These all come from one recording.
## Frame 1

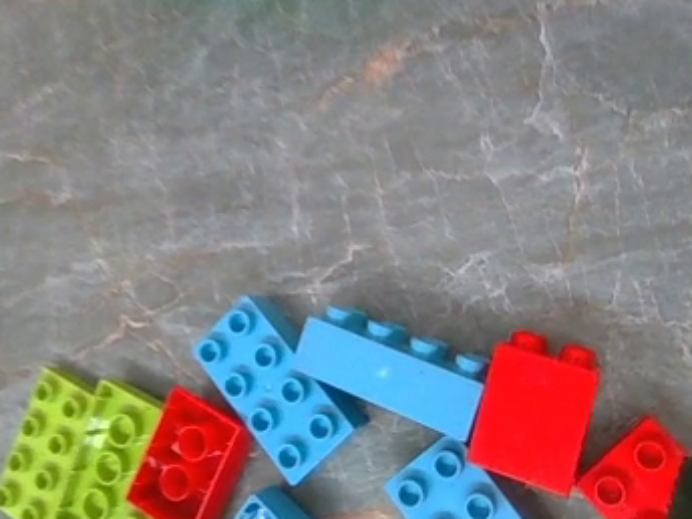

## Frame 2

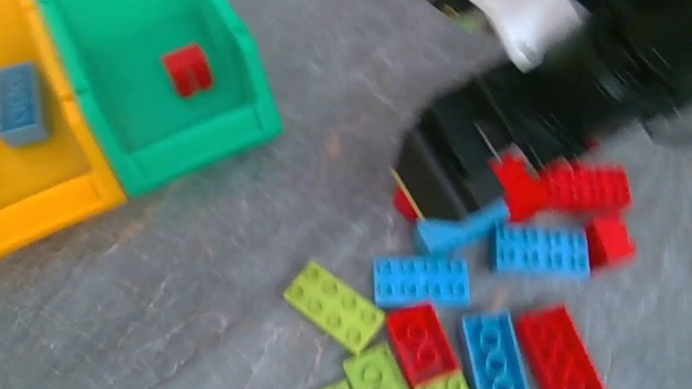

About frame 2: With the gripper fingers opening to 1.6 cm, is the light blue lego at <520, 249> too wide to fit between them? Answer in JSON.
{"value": true}
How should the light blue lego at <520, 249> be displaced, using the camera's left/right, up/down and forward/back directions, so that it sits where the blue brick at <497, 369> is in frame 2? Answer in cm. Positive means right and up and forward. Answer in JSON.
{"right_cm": -2.5, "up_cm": -7.6, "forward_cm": -3.1}
